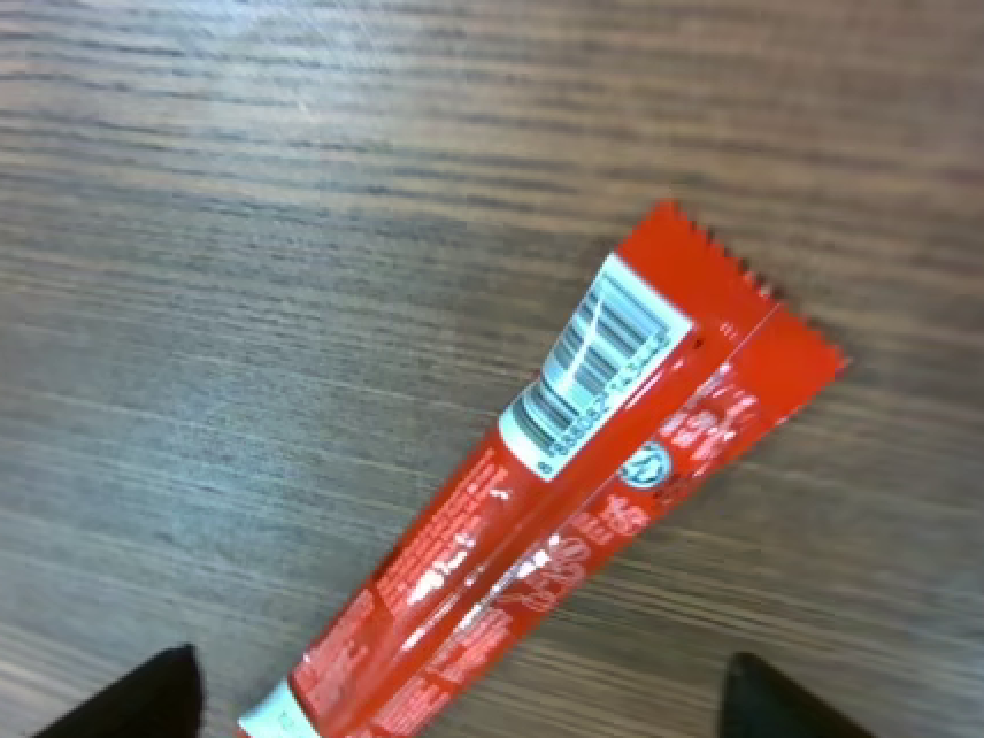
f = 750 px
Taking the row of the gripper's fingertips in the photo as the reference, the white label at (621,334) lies above it.
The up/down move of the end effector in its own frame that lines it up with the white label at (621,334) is 3.5 centimetres up.
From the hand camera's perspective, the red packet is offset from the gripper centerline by 3.1 centimetres up.
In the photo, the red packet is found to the right of the gripper.
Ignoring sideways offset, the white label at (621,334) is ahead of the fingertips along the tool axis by 3.4 centimetres.
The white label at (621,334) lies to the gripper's right.
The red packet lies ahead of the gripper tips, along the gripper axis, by 3.1 centimetres.
